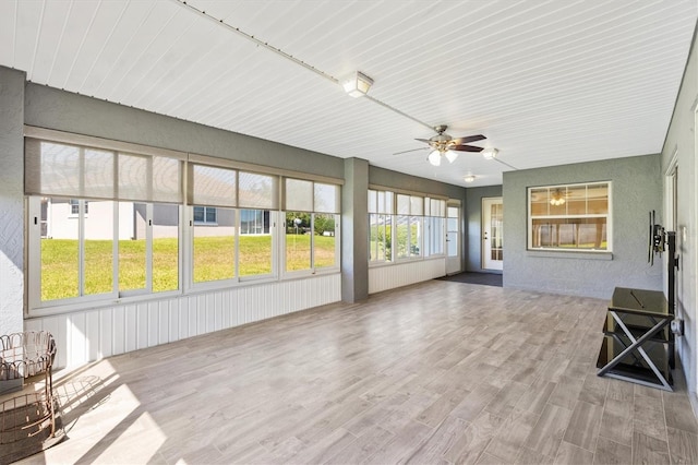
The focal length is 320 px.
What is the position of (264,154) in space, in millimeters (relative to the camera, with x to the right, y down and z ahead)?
(-1327, -1224, 5062)

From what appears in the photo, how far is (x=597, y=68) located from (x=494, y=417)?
2.98 metres

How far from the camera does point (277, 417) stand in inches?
96.4

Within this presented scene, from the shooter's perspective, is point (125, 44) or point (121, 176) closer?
point (125, 44)

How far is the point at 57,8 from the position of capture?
205 centimetres

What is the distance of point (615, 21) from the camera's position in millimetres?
2127

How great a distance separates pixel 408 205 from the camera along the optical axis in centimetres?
814

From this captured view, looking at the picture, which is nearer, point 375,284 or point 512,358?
point 512,358

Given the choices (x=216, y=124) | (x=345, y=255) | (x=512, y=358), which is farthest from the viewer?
(x=345, y=255)

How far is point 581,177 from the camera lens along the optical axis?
6648mm

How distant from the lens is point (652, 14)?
6.80ft

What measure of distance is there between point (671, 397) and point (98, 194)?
581 cm

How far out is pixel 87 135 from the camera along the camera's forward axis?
3426mm

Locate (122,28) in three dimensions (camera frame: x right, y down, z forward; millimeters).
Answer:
(-1578, -1418, 2248)

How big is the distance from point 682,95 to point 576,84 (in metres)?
1.01

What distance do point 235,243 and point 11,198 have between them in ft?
7.83

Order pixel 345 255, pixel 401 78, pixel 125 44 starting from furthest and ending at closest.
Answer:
pixel 345 255
pixel 401 78
pixel 125 44

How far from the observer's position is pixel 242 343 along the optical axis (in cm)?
404

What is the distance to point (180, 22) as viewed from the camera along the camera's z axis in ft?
7.11

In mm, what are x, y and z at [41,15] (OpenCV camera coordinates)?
(-2034, -1435, 2137)

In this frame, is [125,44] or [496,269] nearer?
[125,44]

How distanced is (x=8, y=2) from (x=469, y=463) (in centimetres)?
403

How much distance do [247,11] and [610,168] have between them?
7185 mm
